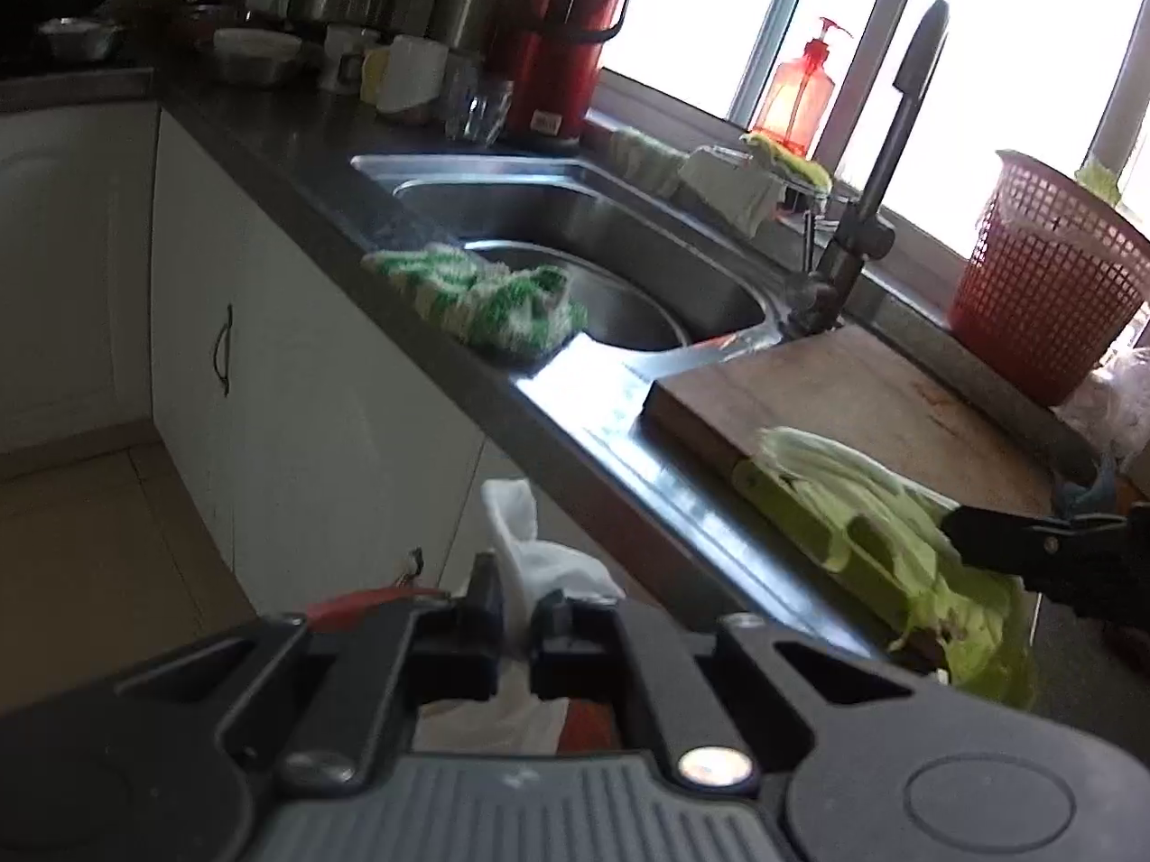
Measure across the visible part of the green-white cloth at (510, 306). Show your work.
Actual span ≈ 12.2 cm
Edge pixels: (392, 283), (584, 322)
Span in pixels = √((584 - 392)² + (322 - 283)²) = 196 px
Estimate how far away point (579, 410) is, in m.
0.350
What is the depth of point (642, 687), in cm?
7.4
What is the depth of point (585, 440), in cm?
33.1
